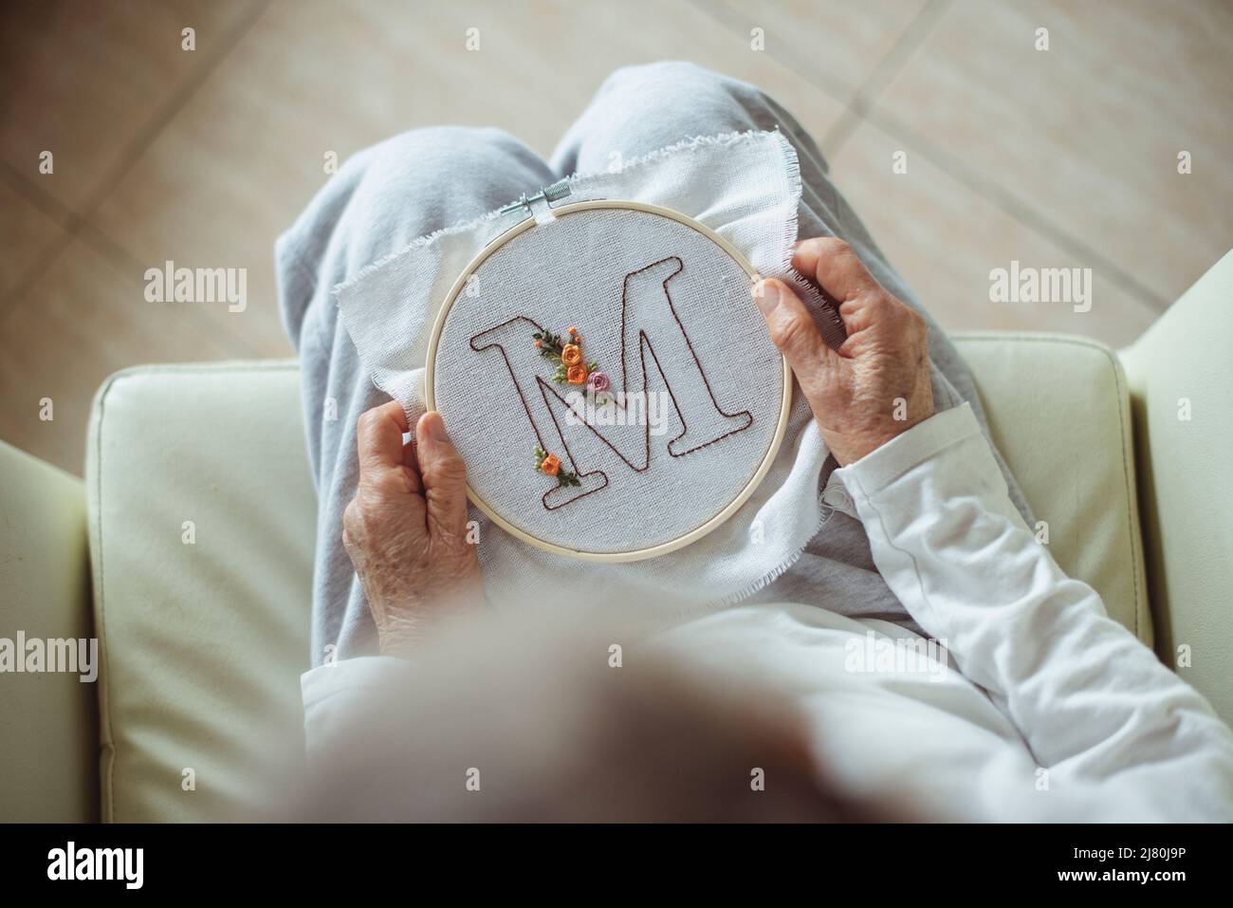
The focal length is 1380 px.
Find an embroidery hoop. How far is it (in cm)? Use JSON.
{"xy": [695, 529], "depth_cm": 72.5}
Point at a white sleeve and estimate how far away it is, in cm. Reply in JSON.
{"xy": [345, 698], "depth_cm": 68.1}
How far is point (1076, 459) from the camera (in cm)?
78.8
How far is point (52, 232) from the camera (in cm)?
106.9
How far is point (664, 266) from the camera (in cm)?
72.6
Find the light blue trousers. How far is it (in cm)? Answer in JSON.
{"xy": [480, 186], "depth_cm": 78.7}
